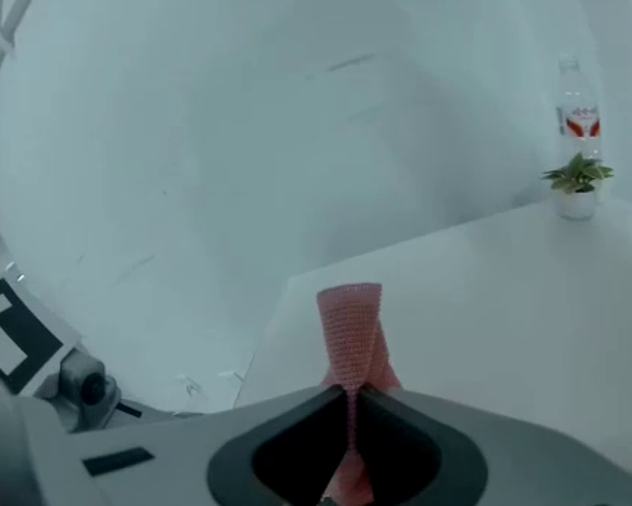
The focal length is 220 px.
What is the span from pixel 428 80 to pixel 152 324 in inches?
39.12

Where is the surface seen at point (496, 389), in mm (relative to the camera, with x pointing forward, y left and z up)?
(97, -112, -86)

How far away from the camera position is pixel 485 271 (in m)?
0.194

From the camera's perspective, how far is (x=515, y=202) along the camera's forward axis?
325 mm

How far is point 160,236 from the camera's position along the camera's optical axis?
52.6 cm

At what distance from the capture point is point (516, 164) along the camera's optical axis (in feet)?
0.990

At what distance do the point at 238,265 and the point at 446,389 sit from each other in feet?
1.564

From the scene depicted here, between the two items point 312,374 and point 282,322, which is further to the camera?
point 282,322

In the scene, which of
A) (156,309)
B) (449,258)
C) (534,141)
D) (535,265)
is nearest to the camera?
(535,265)

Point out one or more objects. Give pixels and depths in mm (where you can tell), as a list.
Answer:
- cloth (352,321): 102 mm
- clear bottle (579,108)
- table (540,299): 131 mm
- small green plant (576,177)

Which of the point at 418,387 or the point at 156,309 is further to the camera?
the point at 156,309

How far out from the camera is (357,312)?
0.102 meters

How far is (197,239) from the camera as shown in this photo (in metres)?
0.507

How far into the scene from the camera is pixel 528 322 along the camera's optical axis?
12.1 cm

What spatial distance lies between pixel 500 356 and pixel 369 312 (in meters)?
0.112

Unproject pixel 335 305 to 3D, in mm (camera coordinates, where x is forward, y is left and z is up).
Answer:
(106, -9, -25)

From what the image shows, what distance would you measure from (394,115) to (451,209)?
0.649ft

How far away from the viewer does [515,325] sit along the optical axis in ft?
0.415
